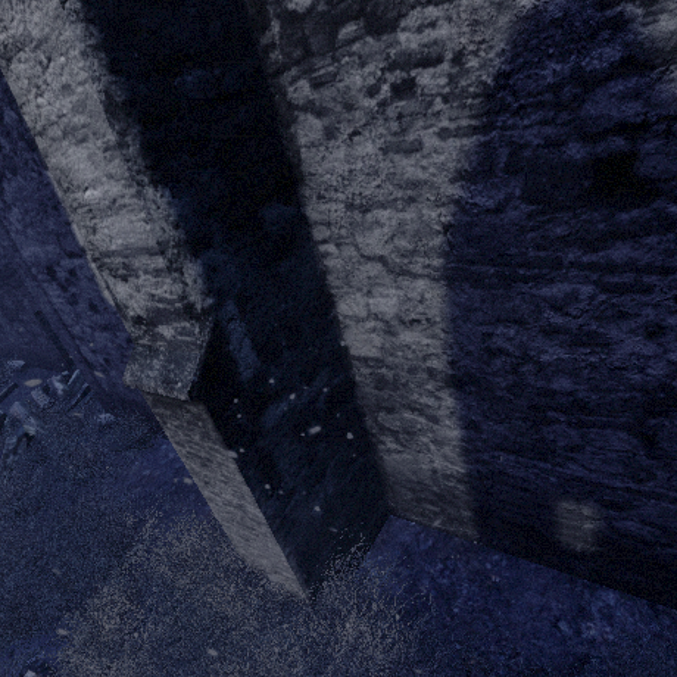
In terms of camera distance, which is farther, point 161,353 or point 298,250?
point 298,250

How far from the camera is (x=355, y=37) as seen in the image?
2206mm

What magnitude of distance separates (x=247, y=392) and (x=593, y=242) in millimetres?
1794

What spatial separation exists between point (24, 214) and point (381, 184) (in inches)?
164

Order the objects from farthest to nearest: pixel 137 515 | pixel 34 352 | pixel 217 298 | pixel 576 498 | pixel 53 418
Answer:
pixel 34 352 > pixel 53 418 > pixel 137 515 > pixel 576 498 > pixel 217 298

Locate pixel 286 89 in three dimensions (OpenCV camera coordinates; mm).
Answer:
(-286, -1286, 2500)

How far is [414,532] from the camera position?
3945 millimetres

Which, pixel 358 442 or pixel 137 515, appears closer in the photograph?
pixel 358 442

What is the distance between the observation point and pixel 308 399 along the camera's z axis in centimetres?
305

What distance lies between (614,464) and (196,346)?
2343 mm

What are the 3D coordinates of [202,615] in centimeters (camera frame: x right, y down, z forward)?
(-99, 201, 321)

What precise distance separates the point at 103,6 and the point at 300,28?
90 cm

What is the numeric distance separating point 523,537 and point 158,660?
2779 mm

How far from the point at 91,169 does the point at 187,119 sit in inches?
19.1

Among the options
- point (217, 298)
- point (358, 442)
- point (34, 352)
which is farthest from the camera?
point (34, 352)

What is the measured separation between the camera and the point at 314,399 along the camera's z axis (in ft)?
10.2

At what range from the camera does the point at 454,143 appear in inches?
88.3

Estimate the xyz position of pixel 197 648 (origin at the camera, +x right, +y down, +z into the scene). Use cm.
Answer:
(-102, 224, 320)

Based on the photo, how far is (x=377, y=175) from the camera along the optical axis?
251 centimetres

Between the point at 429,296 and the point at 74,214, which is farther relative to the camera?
the point at 429,296

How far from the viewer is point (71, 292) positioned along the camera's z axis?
5093mm

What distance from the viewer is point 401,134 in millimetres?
2337

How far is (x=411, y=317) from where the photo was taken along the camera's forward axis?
2879mm
